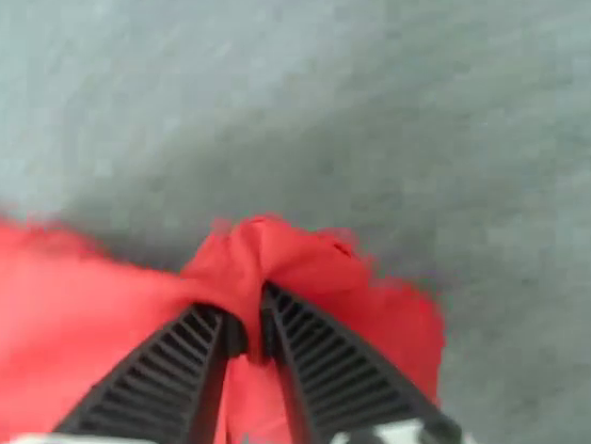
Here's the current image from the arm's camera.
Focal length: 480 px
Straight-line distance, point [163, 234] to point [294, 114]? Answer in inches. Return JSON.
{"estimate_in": 4}
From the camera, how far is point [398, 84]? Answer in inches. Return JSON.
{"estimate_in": 10}
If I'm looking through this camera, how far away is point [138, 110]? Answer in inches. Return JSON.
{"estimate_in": 11}
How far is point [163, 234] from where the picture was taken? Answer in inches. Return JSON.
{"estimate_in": 10}
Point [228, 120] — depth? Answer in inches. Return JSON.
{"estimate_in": 10}
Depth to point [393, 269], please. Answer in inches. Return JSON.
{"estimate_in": 10}
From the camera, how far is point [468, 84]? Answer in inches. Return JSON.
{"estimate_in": 10}
